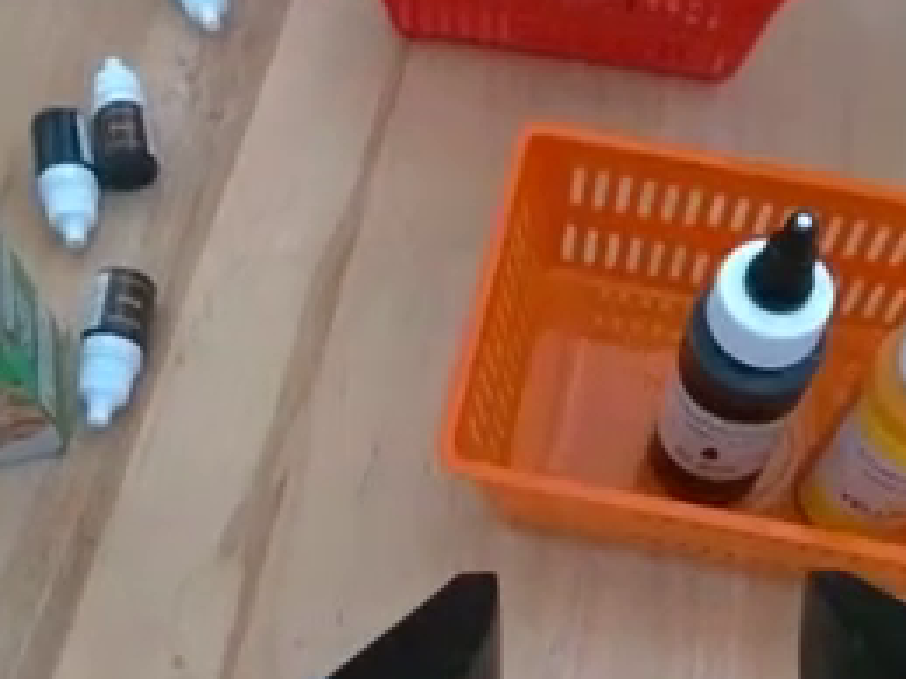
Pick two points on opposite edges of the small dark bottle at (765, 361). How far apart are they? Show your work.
True span ≈ 3.2 cm
Endpoints: (683, 336), (813, 377)
Apparent span = √((813 - 683)² + (377 - 336)²) = 136 px
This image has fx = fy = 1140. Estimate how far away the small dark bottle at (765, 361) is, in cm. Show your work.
Distance from the camera = focal length × true span / apparent span = 1140 × 3.2 / 136 = 26.8 cm
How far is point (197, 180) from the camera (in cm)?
38.1
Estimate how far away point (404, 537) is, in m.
0.331
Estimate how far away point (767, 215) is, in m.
0.333
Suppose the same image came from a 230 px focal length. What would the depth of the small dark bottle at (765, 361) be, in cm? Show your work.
Distance from the camera = focal length × true span / apparent span = 230 × 3.2 / 136 = 5.4 cm
